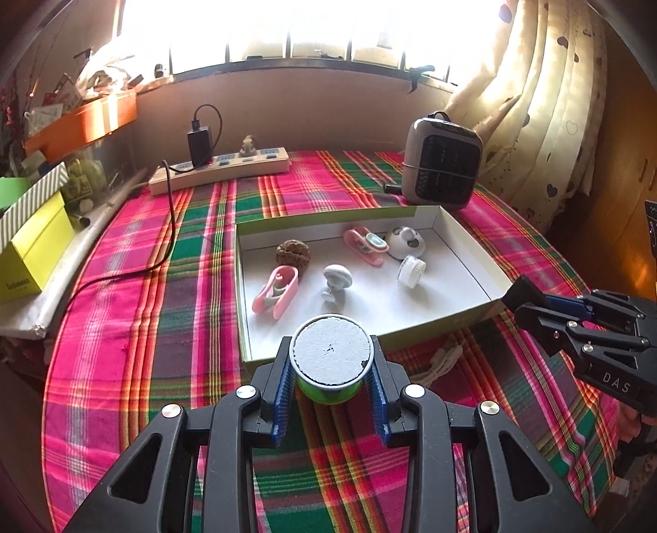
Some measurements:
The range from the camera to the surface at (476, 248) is 236 millimetres.
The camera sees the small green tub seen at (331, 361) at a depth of 94 millimetres.
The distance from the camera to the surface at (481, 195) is 433 millimetres.
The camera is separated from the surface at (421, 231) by 296 millimetres.
